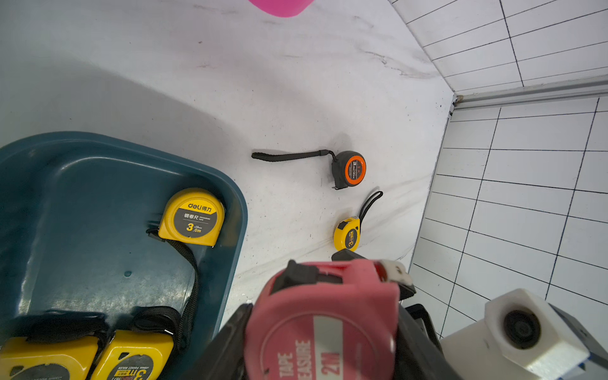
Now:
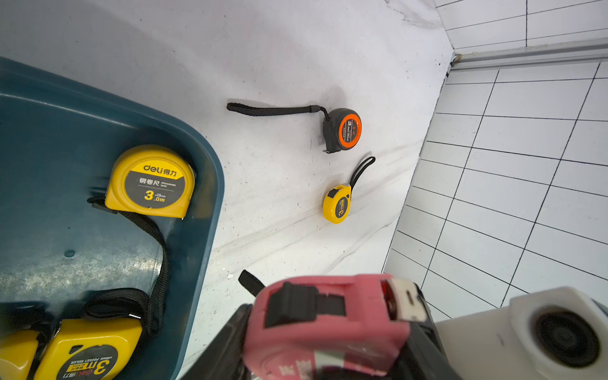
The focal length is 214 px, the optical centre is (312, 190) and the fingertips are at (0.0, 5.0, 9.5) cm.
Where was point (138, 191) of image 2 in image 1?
[182, 223]
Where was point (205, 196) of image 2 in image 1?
[232, 227]
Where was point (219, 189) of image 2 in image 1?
[244, 221]
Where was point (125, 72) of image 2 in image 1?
[180, 136]
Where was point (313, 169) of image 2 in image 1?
[324, 204]
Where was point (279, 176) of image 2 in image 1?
[293, 210]
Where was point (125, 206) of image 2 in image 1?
[172, 236]
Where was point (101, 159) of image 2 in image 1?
[157, 199]
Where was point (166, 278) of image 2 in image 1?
[195, 299]
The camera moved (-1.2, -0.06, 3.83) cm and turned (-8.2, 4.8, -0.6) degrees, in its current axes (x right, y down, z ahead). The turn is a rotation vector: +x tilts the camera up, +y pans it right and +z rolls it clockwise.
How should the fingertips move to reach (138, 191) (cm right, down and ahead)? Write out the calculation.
Match in image 1: (182, 223)
Lens distortion: small
Without the rotation = (182, 223) rotated by (8.2, -4.8, 0.6) degrees = (158, 192)
Parallax in x = 158 − 138 = 20 px
Pixels from centre = 158 − 312 = -154 px
Depth = (focal length × move right − pixels from centre × move ahead) ÷ parallax = (214 × (-1.2) − (-154) × 3.83) ÷ 20 = (-256.8 − (-589.82)) ÷ 20 = 333.02 ÷ 20 = 16.7 cm
Right of the camera = (x − centre x) × depth ÷ focal length = (138 − 312) × 16.7 ÷ 214 = -13.6 cm
Down from the camera = (y − centre y) × depth ÷ focal length = (191 − 190) × 16.7 ÷ 214 = 0.1 cm
From the fingertips = (right, down, depth) − fingertips = (-13.6, 0.1, 16.7) − (0.0, 5.0, 9.5) = (-13.6, -4.9, 7.2) cm
Between the fingers? no
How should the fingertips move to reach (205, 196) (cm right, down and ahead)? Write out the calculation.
Match in image 1: (232, 227)
Lens distortion: small
Without the rotation = (232, 227) rotated by (8.2, -4.8, 0.6) degrees = (212, 196)
Parallax in x = 212 − 205 = 7 px, too small to triangulate
Depth by eye ≈ 18.7 cm
Right of the camera = (x − centre x) × depth ÷ focal length = (205 − 312) × 18.7 ÷ 214 = -9.3 cm
Down from the camera = (y − centre y) × depth ÷ focal length = (196 − 190) × 18.7 ÷ 214 = 0.5 cm
From the fingertips = (right, down, depth) − fingertips = (-9.3, 0.5, 18.7) − (0.0, 5.0, 9.5) = (-9.3, -4.5, 9.2) cm
Between the fingers? no
